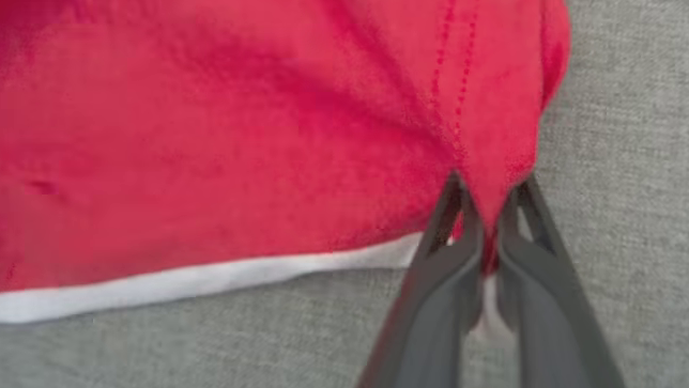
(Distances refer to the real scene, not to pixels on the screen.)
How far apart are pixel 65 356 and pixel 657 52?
0.16 metres

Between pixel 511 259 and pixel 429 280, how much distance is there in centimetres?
1.2

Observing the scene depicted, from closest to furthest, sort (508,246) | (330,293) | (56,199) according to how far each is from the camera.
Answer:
(508,246) → (330,293) → (56,199)

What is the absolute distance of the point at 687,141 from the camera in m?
0.10

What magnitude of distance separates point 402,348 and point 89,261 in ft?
0.34

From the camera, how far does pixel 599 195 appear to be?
109 mm

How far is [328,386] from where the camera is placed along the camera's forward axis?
0.12 meters

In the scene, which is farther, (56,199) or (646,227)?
(56,199)

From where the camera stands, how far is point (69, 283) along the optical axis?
0.15 metres

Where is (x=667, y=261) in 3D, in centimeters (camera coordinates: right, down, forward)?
(6.8, 1.5, 10.2)

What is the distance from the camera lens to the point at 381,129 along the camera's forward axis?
0.414 ft

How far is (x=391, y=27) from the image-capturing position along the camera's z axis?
118 mm

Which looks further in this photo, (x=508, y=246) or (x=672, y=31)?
(x=672, y=31)

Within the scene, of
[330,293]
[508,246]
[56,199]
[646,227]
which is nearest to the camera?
[508,246]

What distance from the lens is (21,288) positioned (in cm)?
15.1

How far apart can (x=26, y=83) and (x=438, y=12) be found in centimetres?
11.8

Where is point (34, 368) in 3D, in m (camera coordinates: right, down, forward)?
(-0.074, 0.042, 0.152)

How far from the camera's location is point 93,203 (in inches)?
5.85

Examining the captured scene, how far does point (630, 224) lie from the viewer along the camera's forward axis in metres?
0.11

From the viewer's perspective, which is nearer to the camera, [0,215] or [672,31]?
[672,31]

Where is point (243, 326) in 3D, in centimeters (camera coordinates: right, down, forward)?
(-2.2, 3.0, 13.3)

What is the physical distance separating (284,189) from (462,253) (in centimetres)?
6.3

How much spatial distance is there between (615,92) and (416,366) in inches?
3.26
